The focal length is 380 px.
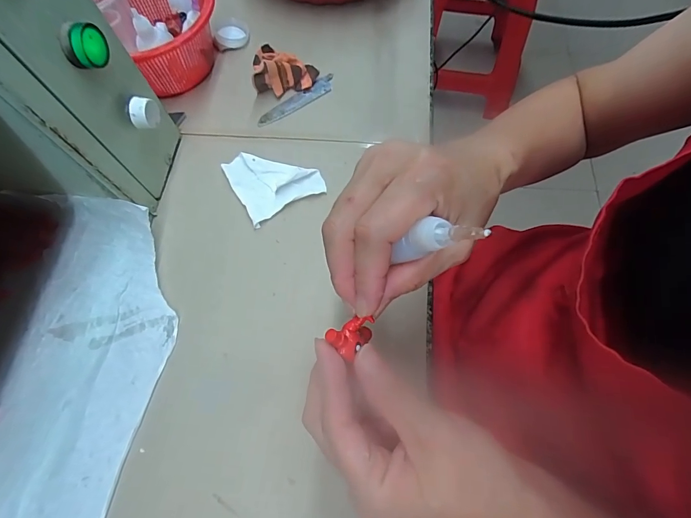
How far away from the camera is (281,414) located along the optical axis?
0.312 meters

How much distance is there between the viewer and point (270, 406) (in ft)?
1.030

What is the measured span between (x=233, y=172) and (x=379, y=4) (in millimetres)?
309

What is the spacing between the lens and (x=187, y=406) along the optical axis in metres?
0.307

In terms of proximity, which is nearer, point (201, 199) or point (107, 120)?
point (107, 120)

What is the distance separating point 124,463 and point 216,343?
0.107 metres

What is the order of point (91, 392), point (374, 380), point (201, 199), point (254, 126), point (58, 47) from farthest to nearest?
point (254, 126) → point (201, 199) → point (91, 392) → point (58, 47) → point (374, 380)

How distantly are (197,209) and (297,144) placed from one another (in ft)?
0.399

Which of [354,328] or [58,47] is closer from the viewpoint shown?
[354,328]

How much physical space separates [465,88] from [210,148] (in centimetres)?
104.1

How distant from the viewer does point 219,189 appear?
384 millimetres

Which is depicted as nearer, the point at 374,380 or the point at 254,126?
the point at 374,380

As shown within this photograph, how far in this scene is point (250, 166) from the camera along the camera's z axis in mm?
389

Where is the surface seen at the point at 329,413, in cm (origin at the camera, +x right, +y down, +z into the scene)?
(-0.8, 7.5, 18.5)

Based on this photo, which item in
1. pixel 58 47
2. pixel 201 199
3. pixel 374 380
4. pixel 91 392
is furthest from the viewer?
pixel 201 199

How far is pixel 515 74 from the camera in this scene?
3.958ft

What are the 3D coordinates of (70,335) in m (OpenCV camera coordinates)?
(-0.226, 0.063, 0.314)

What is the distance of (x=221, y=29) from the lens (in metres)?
0.463

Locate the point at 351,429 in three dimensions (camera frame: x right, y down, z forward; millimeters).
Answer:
(3, 82, 184)

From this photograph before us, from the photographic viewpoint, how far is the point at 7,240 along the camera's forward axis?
1.132 feet

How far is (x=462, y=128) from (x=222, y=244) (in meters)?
1.100

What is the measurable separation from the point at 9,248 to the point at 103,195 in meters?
0.104

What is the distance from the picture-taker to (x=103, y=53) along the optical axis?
274mm
